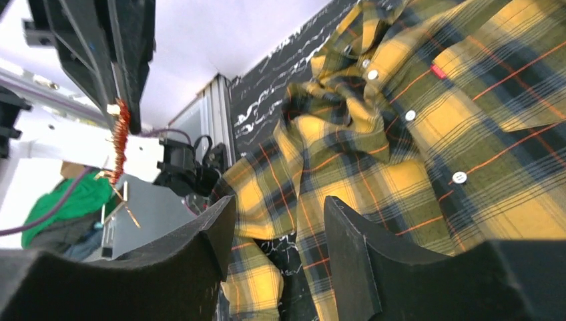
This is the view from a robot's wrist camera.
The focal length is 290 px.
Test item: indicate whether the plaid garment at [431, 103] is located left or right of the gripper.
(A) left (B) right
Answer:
(B)
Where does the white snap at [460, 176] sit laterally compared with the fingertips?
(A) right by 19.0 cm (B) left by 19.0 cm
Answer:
(A)
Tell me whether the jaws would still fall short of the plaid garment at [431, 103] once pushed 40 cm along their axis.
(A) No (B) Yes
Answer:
(A)
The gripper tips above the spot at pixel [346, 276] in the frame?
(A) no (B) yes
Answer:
(B)
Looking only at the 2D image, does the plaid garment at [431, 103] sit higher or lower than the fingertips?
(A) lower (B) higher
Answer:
(B)
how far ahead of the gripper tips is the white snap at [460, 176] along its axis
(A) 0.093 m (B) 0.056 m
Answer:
(A)
